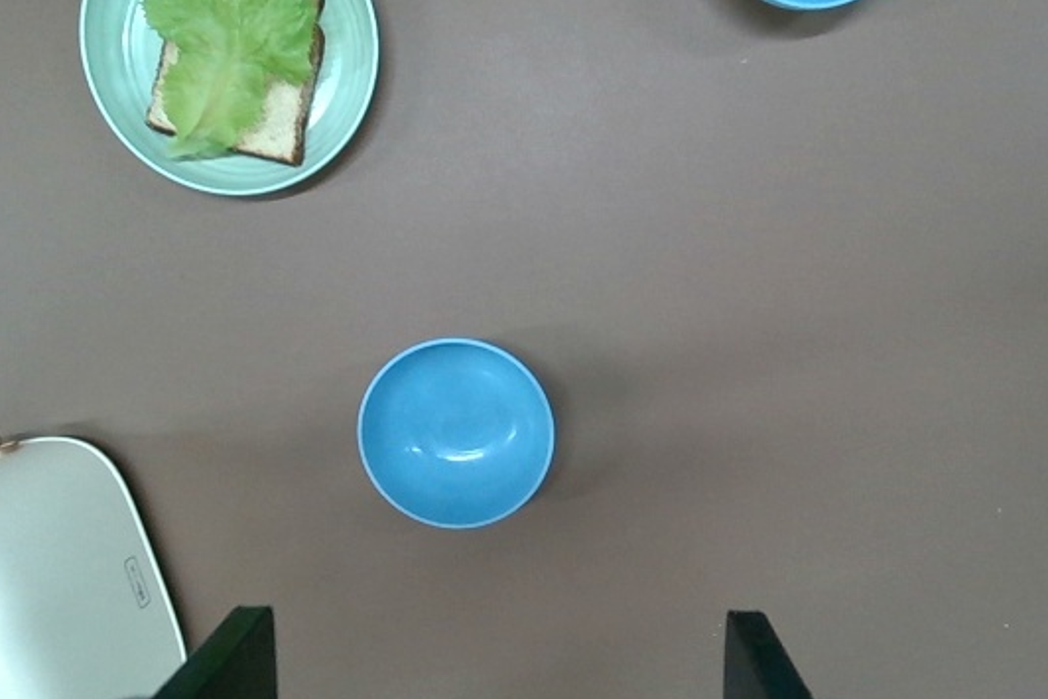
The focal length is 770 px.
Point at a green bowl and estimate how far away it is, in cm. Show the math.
Location: (119, 40)
Edges: (81, 41), (377, 41)
Size in the image = 377 - 81 = 296 px
Actual size: about 19.7 cm
Depth = focal length * actual size / size in the image = 770 * 19.7 / 296 = 51.2 cm
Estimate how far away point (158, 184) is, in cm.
54.7
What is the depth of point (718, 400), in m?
0.575
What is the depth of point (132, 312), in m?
0.560
